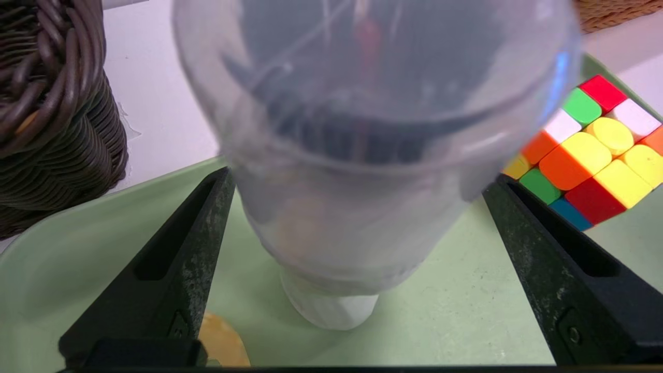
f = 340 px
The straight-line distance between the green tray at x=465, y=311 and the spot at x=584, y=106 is 11 cm.
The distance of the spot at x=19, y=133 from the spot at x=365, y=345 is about 15 cm.
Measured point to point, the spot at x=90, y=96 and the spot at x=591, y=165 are 19 cm apart.
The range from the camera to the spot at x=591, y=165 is 14 cm.
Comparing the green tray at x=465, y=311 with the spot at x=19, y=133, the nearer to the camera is the spot at x=19, y=133.
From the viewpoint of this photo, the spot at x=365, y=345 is 15 cm away.
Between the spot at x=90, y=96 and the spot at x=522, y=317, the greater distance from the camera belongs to the spot at x=522, y=317.
